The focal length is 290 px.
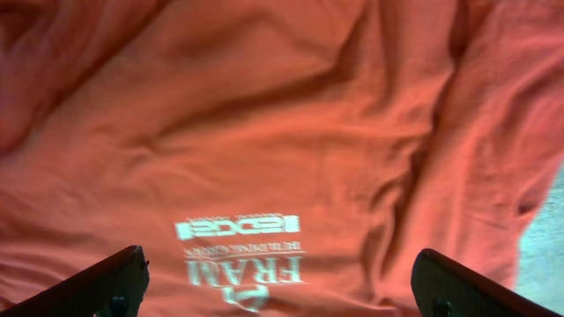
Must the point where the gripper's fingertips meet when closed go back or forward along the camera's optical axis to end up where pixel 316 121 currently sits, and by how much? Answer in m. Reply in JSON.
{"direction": "forward", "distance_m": 0.106}

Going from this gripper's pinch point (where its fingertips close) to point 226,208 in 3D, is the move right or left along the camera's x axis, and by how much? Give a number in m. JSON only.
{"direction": "left", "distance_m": 0.042}

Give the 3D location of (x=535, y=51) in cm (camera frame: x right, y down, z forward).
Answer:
(15.5, -6.4, 17.2)

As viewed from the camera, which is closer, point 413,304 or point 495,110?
point 495,110

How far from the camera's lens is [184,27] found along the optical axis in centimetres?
19.1

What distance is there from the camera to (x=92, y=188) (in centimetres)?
24.0

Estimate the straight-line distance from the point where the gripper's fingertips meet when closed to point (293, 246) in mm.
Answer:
145

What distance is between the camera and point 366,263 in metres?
0.231

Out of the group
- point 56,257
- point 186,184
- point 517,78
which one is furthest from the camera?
point 56,257

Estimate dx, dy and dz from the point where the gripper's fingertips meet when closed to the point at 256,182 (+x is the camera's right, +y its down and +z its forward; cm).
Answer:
(-1.7, -1.5, 12.5)

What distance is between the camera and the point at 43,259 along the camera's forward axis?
10.65 inches

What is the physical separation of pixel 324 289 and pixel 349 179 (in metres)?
0.103

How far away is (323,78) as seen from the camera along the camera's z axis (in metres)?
0.191

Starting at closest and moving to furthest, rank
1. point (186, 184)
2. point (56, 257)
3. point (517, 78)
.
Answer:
point (517, 78) < point (186, 184) < point (56, 257)

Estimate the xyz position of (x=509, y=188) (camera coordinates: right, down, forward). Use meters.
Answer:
(0.162, 0.022, 0.199)

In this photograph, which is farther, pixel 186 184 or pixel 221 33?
pixel 186 184

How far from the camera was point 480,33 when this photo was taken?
17.2 cm

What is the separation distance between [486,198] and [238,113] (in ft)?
0.617

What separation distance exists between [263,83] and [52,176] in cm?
19.8

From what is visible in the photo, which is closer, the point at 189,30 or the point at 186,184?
the point at 189,30

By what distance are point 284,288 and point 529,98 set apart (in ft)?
0.746

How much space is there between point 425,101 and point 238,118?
128 millimetres

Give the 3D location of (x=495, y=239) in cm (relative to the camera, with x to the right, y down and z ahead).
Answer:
(16.2, 6.2, 21.2)

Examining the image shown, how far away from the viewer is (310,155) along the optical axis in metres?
0.209

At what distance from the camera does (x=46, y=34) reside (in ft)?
0.668

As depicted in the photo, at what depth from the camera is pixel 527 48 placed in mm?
172

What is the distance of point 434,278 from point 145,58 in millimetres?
211
